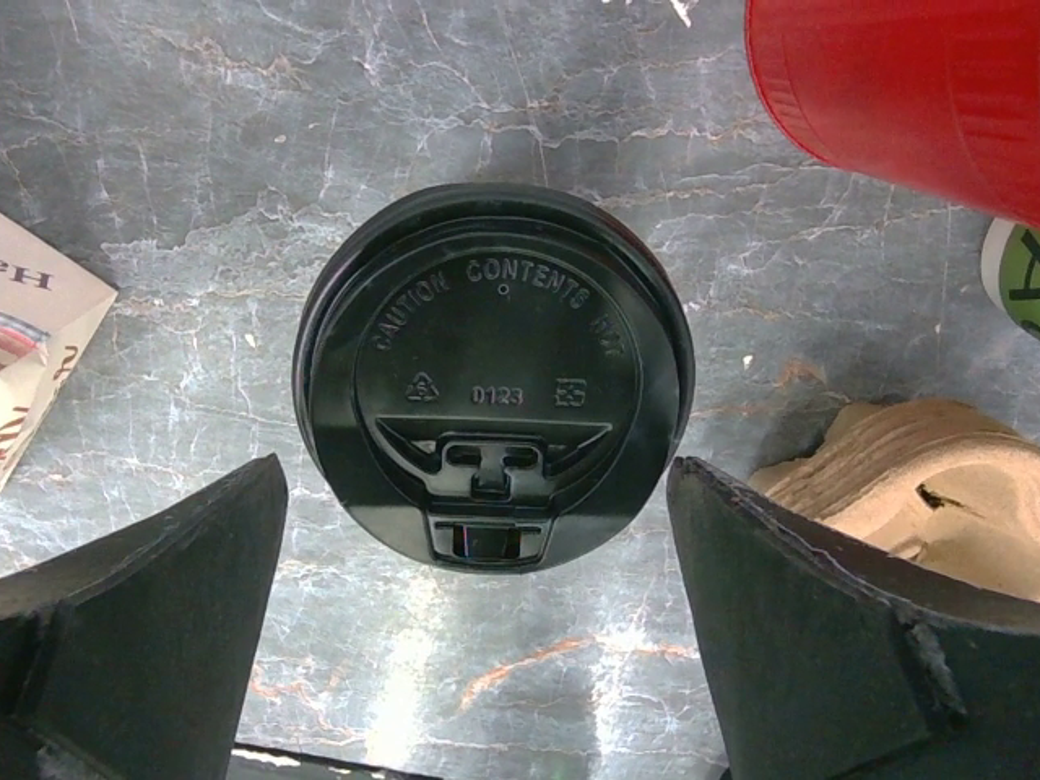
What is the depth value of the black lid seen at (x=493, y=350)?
143 mm, roughly.
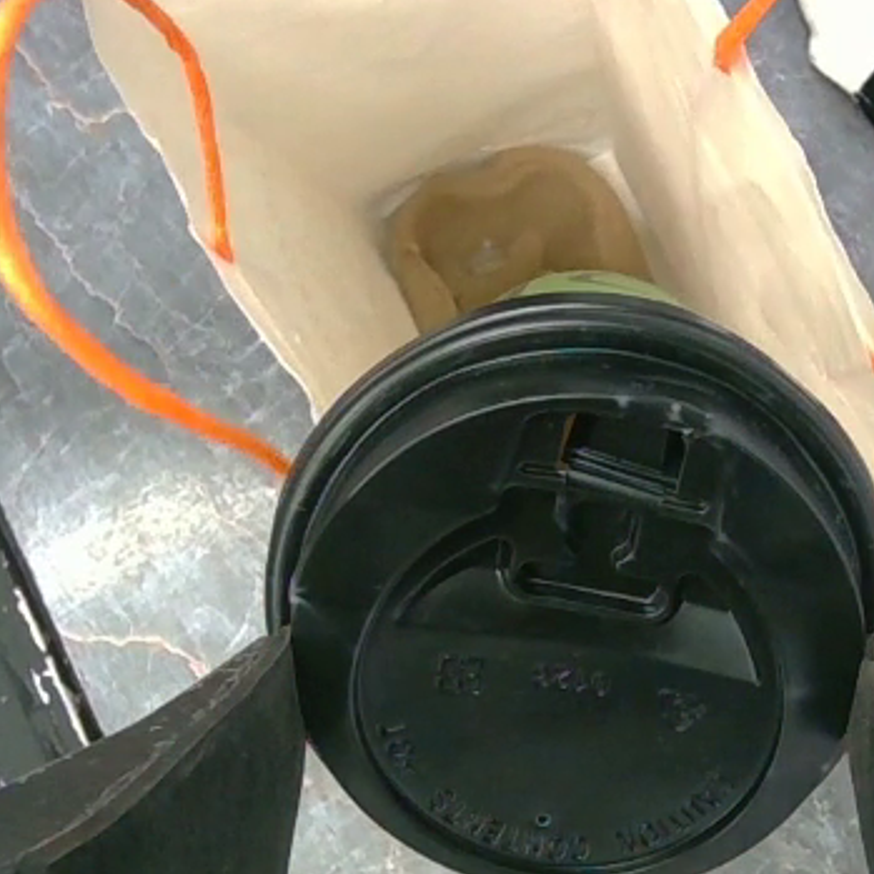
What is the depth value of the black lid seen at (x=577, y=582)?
140 mm, roughly.
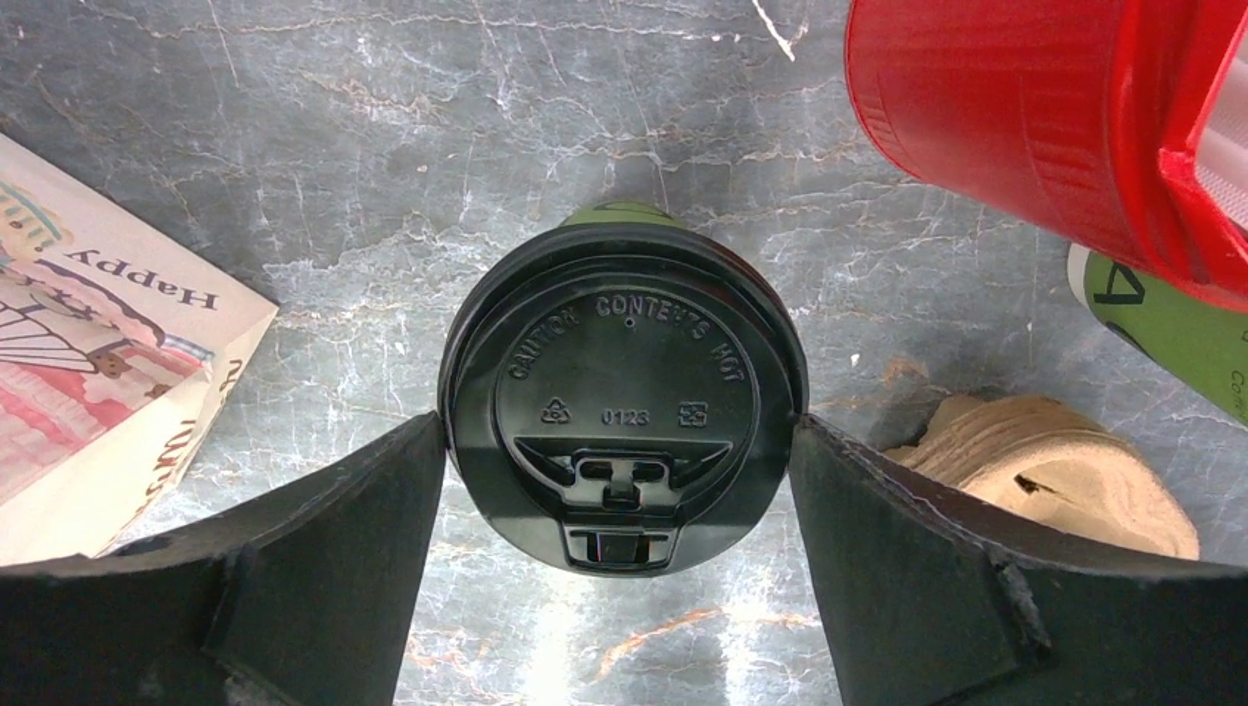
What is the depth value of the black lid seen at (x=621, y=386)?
142 mm, roughly.
